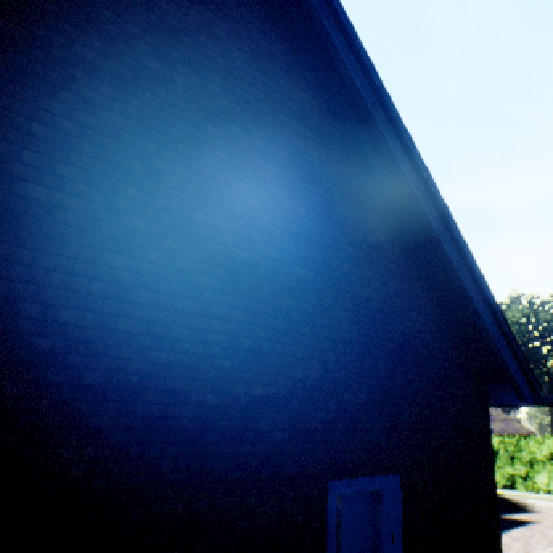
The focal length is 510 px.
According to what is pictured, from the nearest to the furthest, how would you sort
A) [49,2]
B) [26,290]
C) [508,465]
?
1. [26,290]
2. [49,2]
3. [508,465]

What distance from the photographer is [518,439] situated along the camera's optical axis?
38204mm

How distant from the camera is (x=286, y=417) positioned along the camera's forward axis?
4.27 metres

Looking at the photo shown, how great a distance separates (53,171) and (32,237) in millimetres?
424

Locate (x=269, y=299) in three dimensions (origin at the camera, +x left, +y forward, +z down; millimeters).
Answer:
(42, 4297, 163)

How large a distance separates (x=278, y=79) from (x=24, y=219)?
2.70 metres

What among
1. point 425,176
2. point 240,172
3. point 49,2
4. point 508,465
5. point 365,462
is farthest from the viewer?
point 508,465

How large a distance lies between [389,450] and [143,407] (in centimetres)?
265

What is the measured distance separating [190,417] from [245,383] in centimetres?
50

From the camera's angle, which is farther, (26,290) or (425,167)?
(425,167)

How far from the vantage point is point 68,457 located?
3137mm

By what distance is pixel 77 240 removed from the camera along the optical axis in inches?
129

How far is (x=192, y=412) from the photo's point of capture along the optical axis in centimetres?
369

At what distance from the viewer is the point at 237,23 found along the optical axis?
4.46 meters

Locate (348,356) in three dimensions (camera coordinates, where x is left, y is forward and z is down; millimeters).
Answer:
(-679, 4884, 703)

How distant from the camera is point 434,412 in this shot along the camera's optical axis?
5.77m

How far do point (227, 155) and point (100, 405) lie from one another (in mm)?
2036

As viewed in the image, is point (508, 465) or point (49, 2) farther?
point (508, 465)

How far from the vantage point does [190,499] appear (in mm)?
3616

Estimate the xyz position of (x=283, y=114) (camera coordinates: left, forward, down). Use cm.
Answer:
(-7, 473, -154)

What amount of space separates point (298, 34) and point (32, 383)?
386 cm

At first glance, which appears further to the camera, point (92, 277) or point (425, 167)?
point (425, 167)

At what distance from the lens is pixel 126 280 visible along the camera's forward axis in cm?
347
